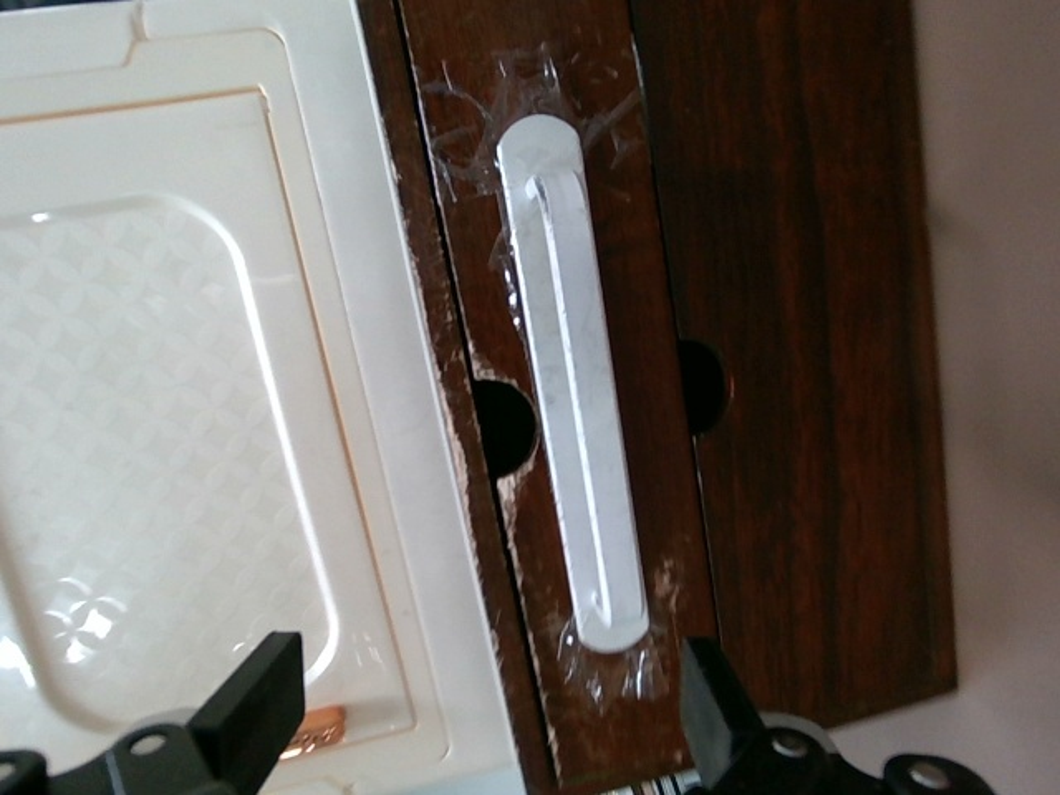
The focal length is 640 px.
**Question:** If I tell a helper to swap the cream panel at <184, 416> with the long silvery-white bar handle at <572, 399>, in which direction would they carry the cream panel at <184, 416> across the image, left or right?
(A) right (B) left
**Answer:** (A)

**Question:** To avoid crossing, the arm entering from the image's left edge should take which object, the cream panel at <184, 416> or the long silvery-white bar handle at <572, 399>?
(A) the long silvery-white bar handle (B) the cream panel
**Answer:** (B)

